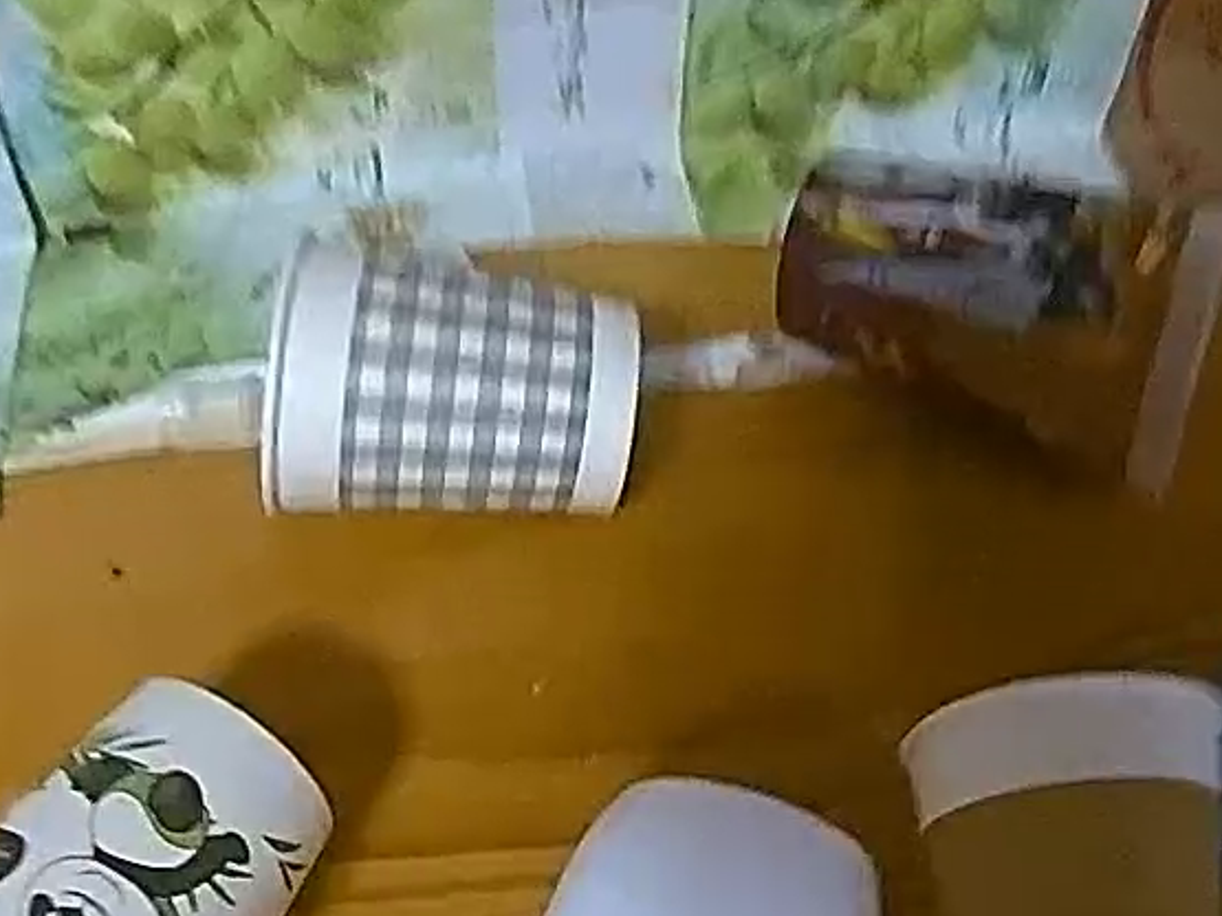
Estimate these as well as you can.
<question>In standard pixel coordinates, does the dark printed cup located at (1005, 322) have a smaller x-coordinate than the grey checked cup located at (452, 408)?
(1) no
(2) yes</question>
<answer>1</answer>
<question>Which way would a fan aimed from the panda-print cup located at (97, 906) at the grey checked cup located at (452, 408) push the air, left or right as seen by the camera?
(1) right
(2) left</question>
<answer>1</answer>
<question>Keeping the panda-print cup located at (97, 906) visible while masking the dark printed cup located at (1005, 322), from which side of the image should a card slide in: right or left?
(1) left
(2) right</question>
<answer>2</answer>
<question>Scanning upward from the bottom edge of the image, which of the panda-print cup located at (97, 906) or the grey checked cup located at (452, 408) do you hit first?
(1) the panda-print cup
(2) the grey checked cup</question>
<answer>1</answer>
